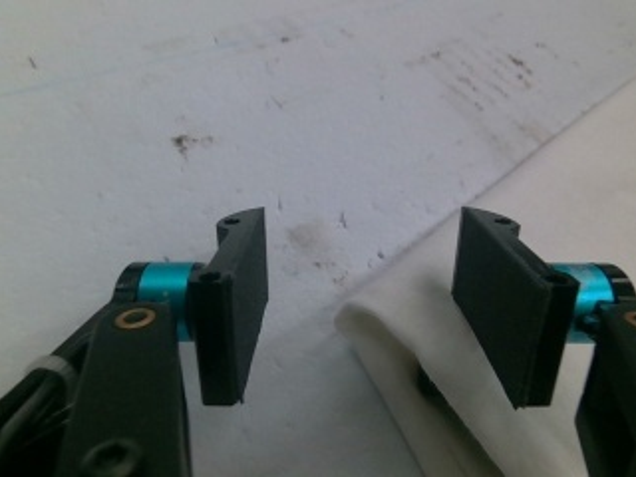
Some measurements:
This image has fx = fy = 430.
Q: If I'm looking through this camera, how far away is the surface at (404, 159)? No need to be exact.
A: 16 cm
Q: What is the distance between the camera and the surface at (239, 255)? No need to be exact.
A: 8 cm
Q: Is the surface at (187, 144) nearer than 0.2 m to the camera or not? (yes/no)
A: yes
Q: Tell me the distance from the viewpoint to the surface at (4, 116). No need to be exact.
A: 13 cm
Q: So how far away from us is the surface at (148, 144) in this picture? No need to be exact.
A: 14 cm
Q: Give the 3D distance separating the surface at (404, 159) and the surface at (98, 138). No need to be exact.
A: 11 cm
